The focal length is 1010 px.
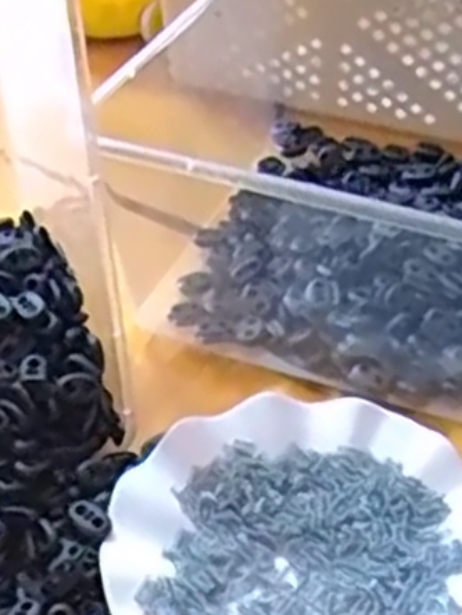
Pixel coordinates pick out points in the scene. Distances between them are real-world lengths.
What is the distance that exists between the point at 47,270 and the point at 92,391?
0.236ft

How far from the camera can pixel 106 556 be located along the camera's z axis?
44.8 cm

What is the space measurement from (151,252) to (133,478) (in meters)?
0.222

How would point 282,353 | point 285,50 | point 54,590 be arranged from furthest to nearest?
point 285,50, point 282,353, point 54,590

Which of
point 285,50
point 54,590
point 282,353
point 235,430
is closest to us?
point 54,590

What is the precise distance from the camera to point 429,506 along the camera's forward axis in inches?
18.96

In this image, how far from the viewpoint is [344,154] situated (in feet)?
2.374

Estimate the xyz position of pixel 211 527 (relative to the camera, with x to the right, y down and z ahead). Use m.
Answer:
(-0.009, 0.105, 0.475)

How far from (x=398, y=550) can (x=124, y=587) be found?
129 mm

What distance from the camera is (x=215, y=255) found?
638 mm

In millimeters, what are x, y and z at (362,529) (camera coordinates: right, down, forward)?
(63, 107, 474)

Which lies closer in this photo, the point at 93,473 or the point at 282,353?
the point at 93,473

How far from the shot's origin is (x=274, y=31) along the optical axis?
0.763m

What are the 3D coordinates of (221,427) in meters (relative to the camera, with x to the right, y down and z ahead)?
(-0.005, 0.062, 0.511)

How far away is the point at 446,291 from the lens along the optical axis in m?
0.583

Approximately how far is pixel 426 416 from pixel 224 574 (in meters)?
0.147

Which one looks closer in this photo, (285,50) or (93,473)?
(93,473)

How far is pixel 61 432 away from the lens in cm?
48.3

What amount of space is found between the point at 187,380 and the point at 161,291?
0.075 meters

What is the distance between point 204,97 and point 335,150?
0.141 meters

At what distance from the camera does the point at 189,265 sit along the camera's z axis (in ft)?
2.080

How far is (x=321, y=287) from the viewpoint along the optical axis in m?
0.583
